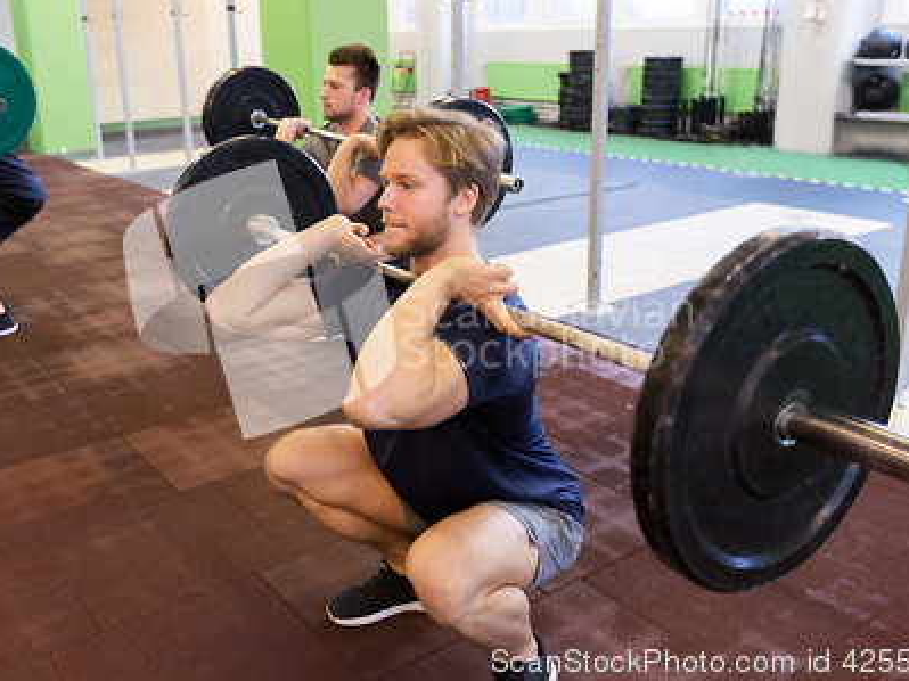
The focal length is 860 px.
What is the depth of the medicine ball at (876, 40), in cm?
684.8
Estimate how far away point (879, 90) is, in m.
6.99
